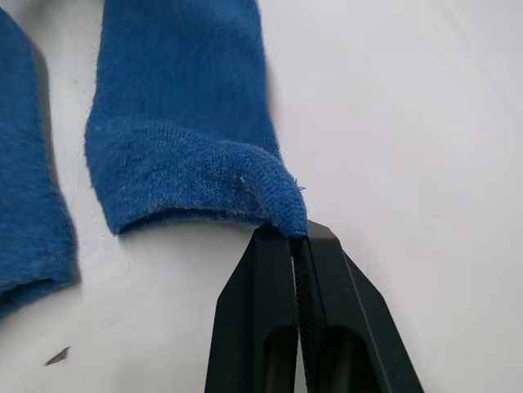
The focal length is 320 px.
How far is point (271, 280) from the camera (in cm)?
6.6
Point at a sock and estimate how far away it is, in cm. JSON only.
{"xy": [182, 146], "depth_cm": 11.3}
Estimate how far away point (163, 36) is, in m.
0.14
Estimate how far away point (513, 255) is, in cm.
13.4
